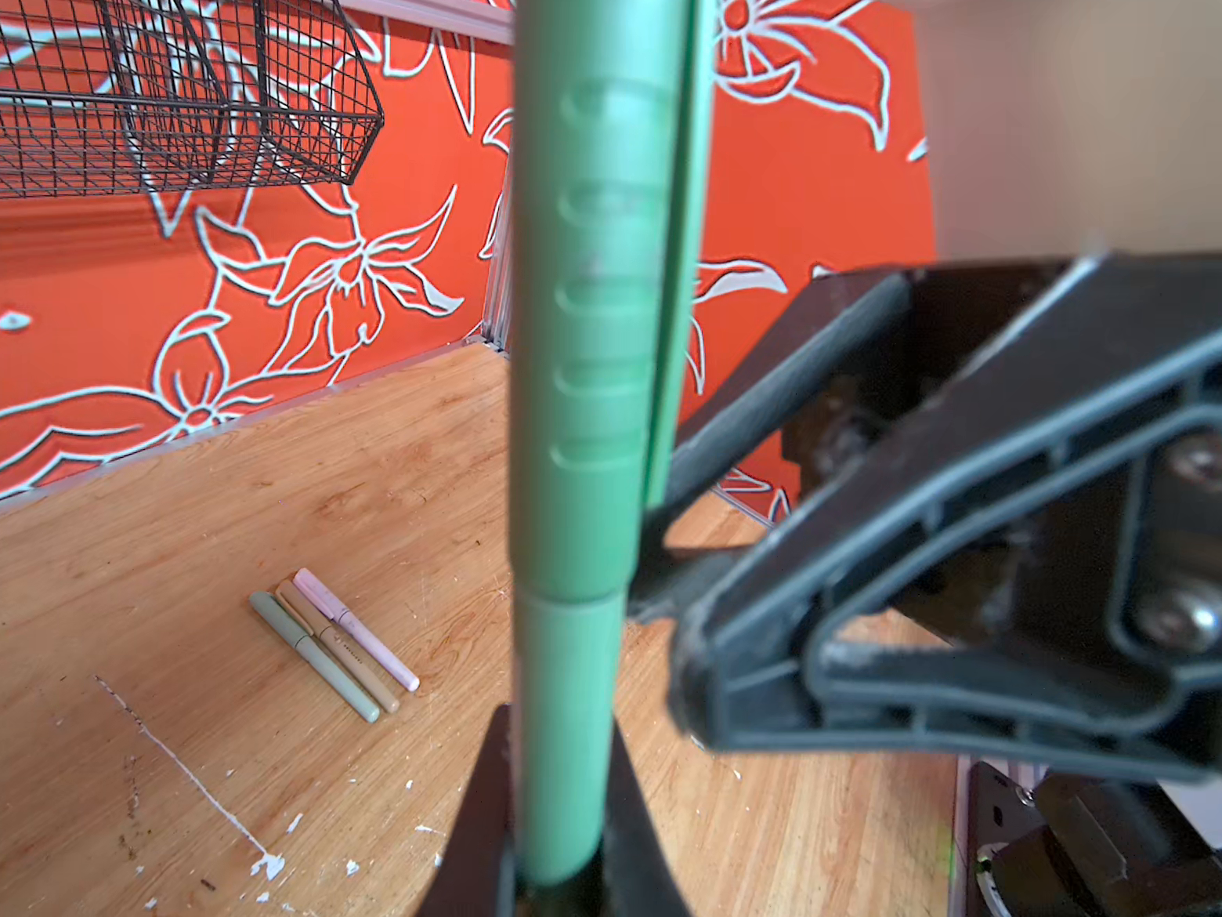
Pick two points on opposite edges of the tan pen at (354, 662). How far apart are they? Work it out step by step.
Physical size ≈ 13.6 cm
Edge pixels: (278, 585), (399, 707)
Size in pixels = √((399 - 278)² + (707 - 585)²) = 172 px
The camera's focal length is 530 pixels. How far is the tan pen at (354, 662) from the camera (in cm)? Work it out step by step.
Depth = focal length · physical size / size in pixels = 530 · 13.6 / 172 = 41.9 cm
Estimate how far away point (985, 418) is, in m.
0.06
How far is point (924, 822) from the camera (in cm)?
40.3
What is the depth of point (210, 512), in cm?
47.9
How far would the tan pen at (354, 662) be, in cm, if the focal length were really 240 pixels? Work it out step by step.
Depth = focal length · physical size / size in pixels = 240 · 13.6 / 172 = 19.0 cm
